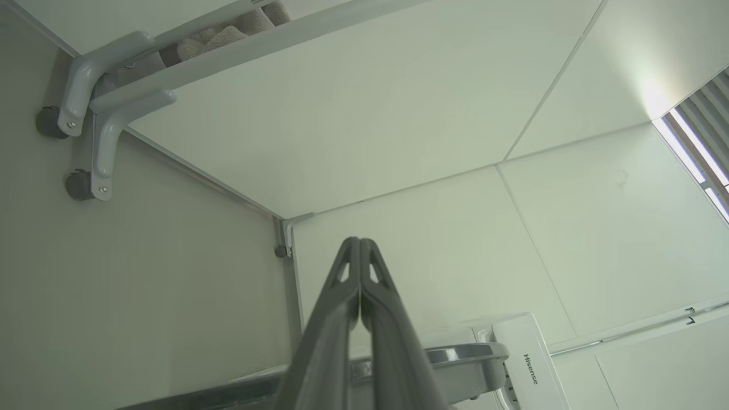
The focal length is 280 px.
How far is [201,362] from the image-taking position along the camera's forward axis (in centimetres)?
68.7

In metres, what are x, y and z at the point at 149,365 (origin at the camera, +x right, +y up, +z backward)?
(-0.452, -0.306, -0.557)

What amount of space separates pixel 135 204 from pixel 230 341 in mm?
457

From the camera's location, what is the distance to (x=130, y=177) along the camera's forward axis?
654 mm

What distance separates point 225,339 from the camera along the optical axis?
2.609 feet

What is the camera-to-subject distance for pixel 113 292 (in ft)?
1.75

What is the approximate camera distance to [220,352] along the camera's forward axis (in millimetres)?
757

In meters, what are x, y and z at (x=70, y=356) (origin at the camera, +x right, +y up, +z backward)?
(-0.491, -0.228, -0.429)

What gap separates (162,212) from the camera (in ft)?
2.36

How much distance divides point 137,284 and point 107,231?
12.9 cm

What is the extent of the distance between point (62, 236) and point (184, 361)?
0.37 metres

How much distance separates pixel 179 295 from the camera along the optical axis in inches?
27.34

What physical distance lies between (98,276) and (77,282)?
1.55 inches

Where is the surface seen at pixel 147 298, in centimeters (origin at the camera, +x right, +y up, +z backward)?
(-49.0, -17.6, -60.4)

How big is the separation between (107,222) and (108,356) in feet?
0.89

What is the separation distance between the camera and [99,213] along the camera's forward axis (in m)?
0.55

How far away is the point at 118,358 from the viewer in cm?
50.4
